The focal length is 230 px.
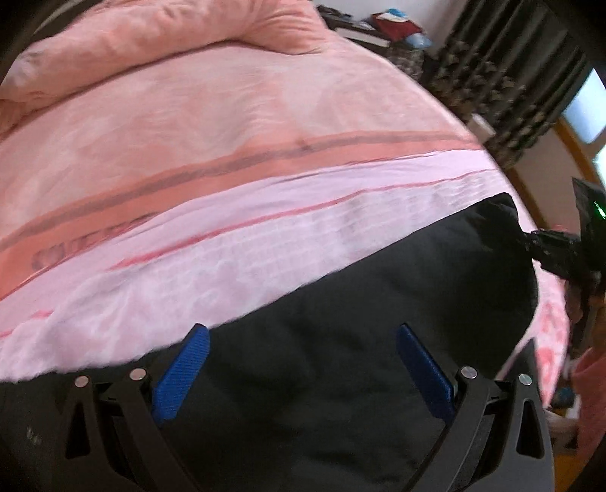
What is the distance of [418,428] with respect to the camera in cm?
12.3

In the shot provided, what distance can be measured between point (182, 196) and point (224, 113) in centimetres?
15.0

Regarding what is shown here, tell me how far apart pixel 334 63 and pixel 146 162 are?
0.48m

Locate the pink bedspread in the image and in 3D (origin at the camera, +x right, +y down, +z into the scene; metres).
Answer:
(265,212), at (-0.034, -0.041, 0.209)

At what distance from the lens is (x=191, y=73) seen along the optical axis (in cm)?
30.1

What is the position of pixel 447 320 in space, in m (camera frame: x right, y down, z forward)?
(0.137, 0.060, 0.185)

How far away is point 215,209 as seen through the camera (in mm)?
200

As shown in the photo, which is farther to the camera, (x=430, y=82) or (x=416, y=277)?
(x=430, y=82)

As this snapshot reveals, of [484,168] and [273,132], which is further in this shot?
[484,168]

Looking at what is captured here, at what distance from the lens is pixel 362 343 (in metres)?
0.17

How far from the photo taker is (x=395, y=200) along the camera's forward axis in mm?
250

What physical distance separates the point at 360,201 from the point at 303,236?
0.08 m

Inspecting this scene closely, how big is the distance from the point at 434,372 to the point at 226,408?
0.471 feet

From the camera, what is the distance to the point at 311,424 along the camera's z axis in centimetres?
14.4

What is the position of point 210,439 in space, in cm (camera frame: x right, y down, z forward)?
(-6.9, 13.5, 12.4)

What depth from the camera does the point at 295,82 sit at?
32.8 centimetres

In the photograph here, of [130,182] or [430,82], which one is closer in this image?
[130,182]

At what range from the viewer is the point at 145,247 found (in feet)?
0.56
